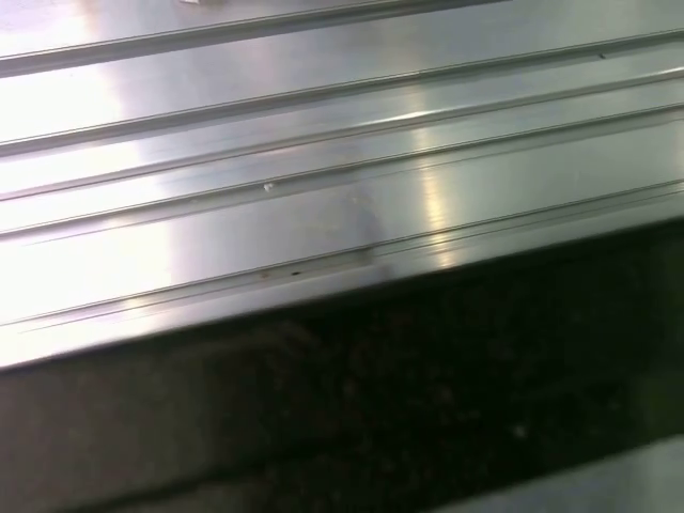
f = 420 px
The 3D distance between the spot at <627, 374> and the spot at <311, 237> comes to 17 centimeters.
The photo places the spot at <311, 237> at a depth of 20 centimeters.
The camera sees the spot at <128, 472> at a depth of 18 centimeters.
The spot at <155, 205> lies at roughly 20 centimeters from the camera.
The distance from the camera to the spot at <33, 122> is 20 centimeters.
